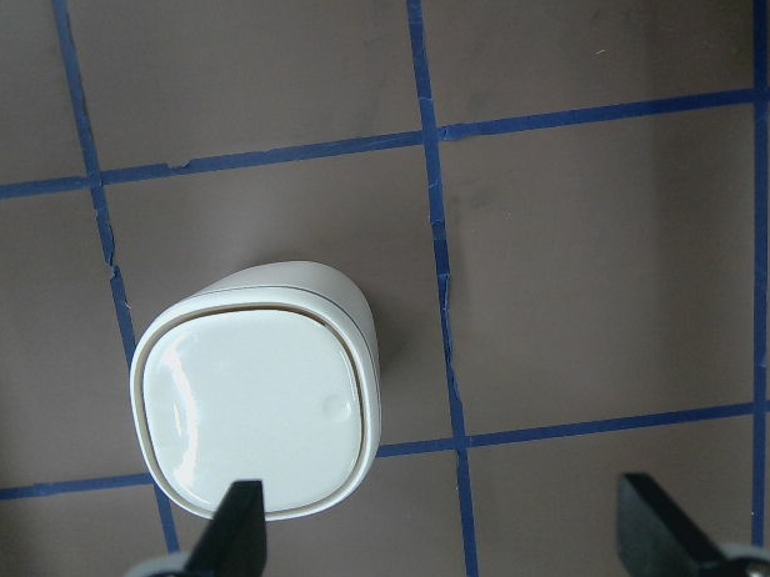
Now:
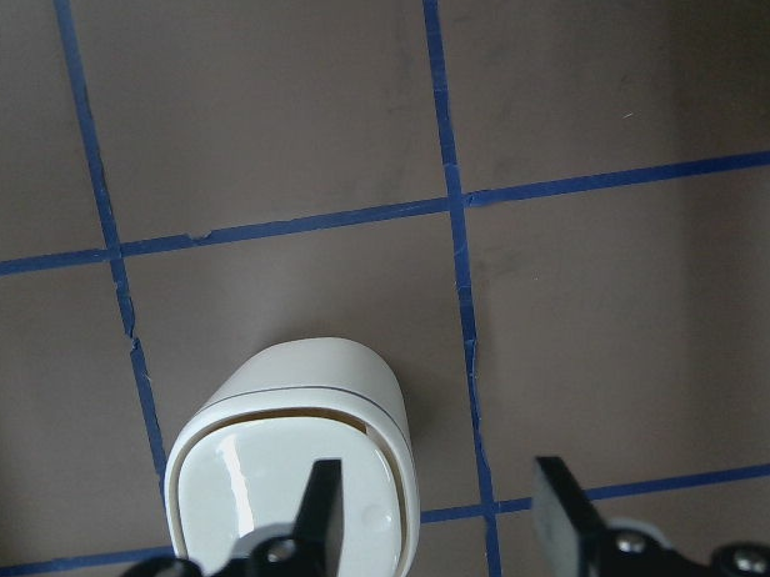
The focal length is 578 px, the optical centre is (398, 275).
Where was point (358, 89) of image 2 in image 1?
[334, 20]
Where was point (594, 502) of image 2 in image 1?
[565, 438]
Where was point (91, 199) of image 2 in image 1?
[74, 125]
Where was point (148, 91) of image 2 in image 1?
[130, 20]
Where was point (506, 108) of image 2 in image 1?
[480, 41]
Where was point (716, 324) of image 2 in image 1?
[686, 262]
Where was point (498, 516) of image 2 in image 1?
[469, 450]
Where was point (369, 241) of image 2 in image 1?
[344, 173]
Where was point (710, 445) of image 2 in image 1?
[680, 384]
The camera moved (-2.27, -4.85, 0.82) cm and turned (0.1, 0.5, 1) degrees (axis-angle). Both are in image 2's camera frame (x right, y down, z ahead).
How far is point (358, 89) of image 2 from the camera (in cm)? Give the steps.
In image 1: (334, 20)
Lens distortion: small
Without the rotation = (334, 20) rotated by (-0.1, -0.5, -1) degrees = (325, 22)
Shift in y = 22 - 89 = -67 px
Pixels from centre = 22 - 275 = -253 px
Depth = (focal length * move down - pixels from centre * move ahead) / shift = (578 * (-4.85) - (-253) * 0.82) / (-67) = (-2803.3 - (-207.46)) / (-67) = -2595.84 / (-67) = 38.7 cm
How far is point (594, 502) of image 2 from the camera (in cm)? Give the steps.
In image 1: (565, 438)
Lens distortion: small
Without the rotation = (565, 438) rotated by (-0.1, -0.5, -1) degrees = (562, 436)
Shift in y = 436 - 502 = -66 px
Pixels from centre = 436 - 275 = 161 px
Depth = (focal length * move down - pixels from centre * move ahead) / shift = (578 * (-4.85) - 161 * 0.82) / (-66) = (-2803.3 - 132.02) / (-66) = -2935.32 / (-66) = 44.5 cm
